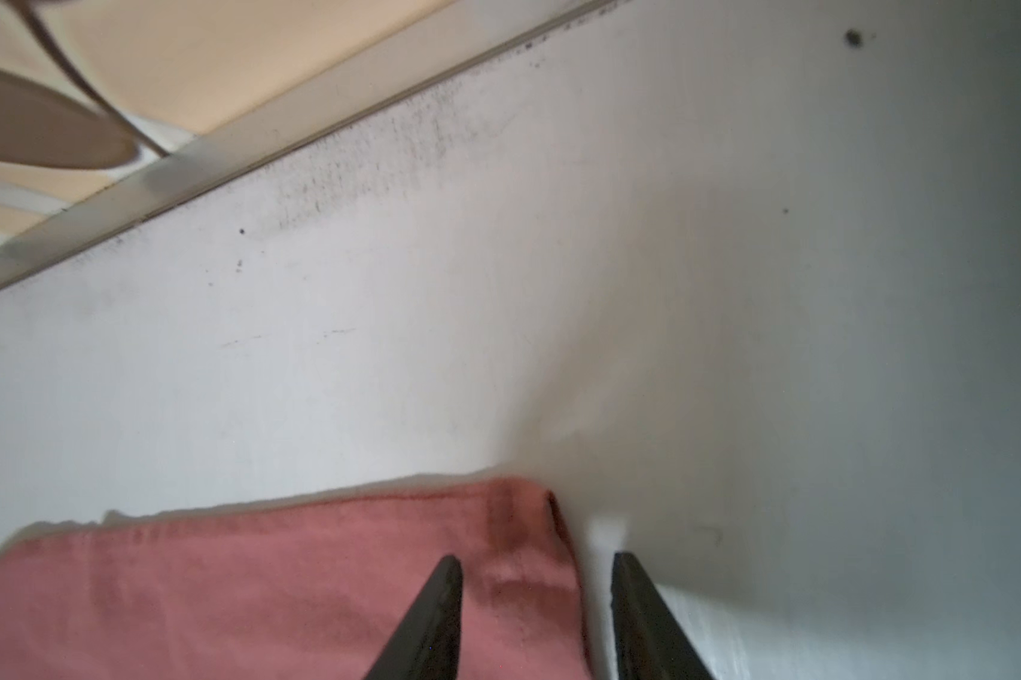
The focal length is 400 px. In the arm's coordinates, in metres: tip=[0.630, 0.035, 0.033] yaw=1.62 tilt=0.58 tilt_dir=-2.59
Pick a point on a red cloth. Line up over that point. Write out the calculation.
Red cloth: pixel (229, 616)
Spot straight below the gripper: (543, 555)
Error right in the picture ≈ -0.120 m
Error up in the picture ≈ -0.038 m
Picture right, in the arm's axes = (cos(yaw), sin(yaw)) = (cos(1.62), sin(1.62)) = (-0.049, 0.999)
Picture up, in the arm's axes = (-sin(yaw), cos(yaw)) = (-0.999, -0.049)
Move = error right × picture right + error up × picture up = -0.120 × (-0.049, 0.999) + (-0.038) × (-0.999, -0.049) = (0.044, -0.118) m
Goal = tip + move = (0.630, 0.035) + (0.044, -0.118) = (0.674, -0.083) m
Length of the move = √(0.044² + (-0.118)²) = 0.126 m
Lined up already (within 0.02 m)? 0.126 ≥ 0.02, so no
